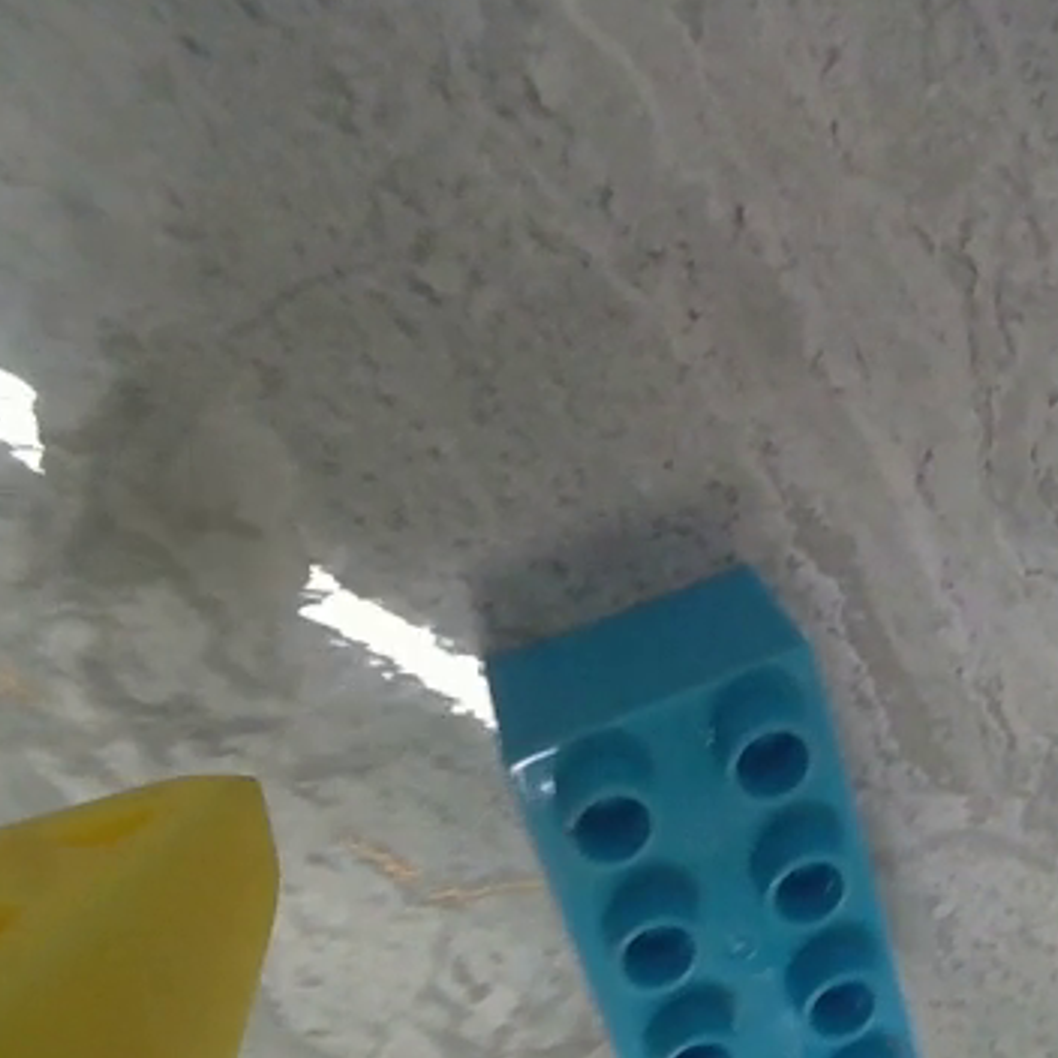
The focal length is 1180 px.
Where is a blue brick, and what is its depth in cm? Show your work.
Pixel: (680, 785)
Edges: (571, 932), (859, 827)
Apparent span = √((859 − 571)² + (932 − 827)²) = 307 px
Actual span ≈ 3.1 cm
Distance from the camera = focal length × actual span / apparent span = 1180 × 3.1 / 307 = 11.9 cm
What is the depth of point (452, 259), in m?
0.114
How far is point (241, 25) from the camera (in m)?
0.103
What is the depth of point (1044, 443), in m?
0.137
